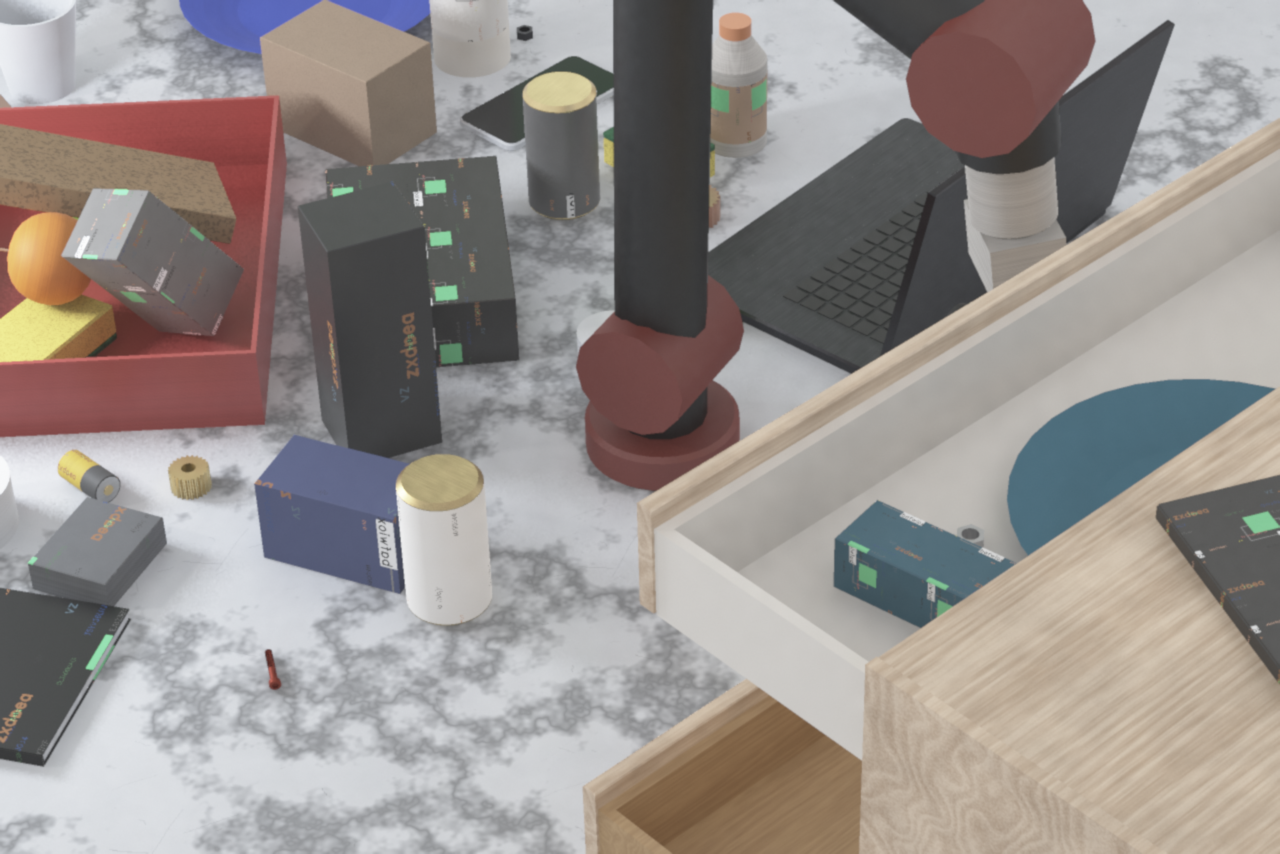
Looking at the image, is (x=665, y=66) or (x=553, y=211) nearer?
(x=665, y=66)

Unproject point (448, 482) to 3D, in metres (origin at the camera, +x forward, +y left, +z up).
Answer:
(2.216, 0.143, -0.041)

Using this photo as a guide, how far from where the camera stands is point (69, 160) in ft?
8.526

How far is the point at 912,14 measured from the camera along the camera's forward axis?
6.653ft

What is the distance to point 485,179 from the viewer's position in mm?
2641

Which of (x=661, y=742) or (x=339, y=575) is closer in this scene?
(x=661, y=742)

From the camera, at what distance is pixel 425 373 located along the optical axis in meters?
2.401

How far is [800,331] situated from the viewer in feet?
8.339

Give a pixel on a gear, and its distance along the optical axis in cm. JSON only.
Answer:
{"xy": [189, 477], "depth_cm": 239.0}

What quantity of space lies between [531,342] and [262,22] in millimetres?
617

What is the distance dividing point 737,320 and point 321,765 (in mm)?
509

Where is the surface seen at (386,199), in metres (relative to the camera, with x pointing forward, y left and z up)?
(2.348, 0.201, 0.180)

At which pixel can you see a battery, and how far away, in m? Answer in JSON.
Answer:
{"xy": [88, 476], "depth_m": 2.389}

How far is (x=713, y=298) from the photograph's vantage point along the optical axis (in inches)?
93.26

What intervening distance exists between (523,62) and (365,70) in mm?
242

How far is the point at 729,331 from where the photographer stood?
7.798 feet

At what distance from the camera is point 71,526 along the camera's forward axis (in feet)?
7.654

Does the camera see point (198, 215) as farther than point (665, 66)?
Yes

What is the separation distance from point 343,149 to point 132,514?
565 millimetres
